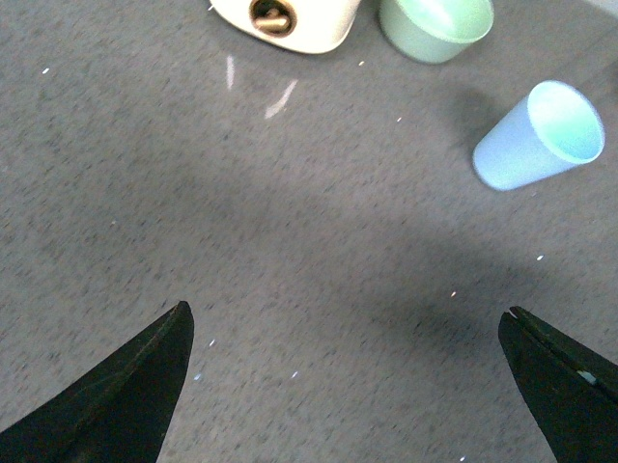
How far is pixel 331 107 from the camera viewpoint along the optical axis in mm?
350

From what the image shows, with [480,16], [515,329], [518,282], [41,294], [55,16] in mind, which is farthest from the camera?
[480,16]

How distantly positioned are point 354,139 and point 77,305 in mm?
252

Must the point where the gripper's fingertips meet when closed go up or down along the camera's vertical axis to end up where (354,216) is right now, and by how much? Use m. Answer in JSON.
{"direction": "up", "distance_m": 0.038}

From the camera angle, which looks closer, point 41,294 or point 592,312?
point 41,294

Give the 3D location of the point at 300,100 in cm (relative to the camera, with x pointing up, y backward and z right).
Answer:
(12.1, -34.2, -0.7)

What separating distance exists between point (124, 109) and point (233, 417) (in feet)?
0.776

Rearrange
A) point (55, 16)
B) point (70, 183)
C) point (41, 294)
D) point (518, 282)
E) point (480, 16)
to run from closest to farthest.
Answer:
point (41, 294) → point (70, 183) → point (55, 16) → point (518, 282) → point (480, 16)

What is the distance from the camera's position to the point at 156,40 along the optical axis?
31.7 cm

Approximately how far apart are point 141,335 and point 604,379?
0.093 meters

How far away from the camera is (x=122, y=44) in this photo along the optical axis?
1.008 ft

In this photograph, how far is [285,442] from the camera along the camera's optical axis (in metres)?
0.251

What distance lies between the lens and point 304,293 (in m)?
0.288

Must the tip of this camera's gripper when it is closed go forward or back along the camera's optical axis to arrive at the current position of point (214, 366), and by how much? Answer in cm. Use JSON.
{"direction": "forward", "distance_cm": 15.3}

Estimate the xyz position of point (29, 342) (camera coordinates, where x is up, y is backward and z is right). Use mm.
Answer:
(-64, -230, -168)

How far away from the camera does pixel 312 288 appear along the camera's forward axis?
0.956ft

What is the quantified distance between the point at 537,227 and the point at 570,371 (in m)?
0.350

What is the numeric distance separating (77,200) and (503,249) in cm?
35.5

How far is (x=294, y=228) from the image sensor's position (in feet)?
0.994

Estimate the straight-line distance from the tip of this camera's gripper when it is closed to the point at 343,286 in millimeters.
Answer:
200

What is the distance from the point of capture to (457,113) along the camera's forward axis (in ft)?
1.301

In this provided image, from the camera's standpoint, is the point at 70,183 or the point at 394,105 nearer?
the point at 70,183

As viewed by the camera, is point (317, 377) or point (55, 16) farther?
point (55, 16)

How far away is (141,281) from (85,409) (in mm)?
209

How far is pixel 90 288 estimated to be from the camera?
9.76 inches

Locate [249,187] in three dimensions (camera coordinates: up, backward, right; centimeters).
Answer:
(3.9, -30.2, -4.6)

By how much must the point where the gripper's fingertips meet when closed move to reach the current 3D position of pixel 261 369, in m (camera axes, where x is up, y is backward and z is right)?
(-0.069, -0.160, -0.041)
